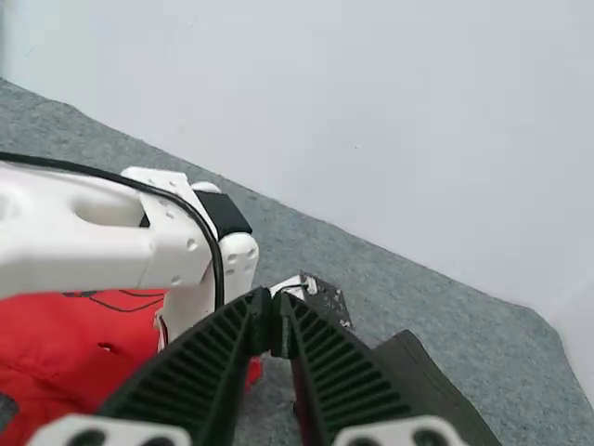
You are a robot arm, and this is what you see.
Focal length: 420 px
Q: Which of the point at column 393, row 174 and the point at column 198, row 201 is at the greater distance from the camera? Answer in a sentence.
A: Of the point at column 393, row 174 and the point at column 198, row 201, the more distant from the viewpoint is the point at column 393, row 174.
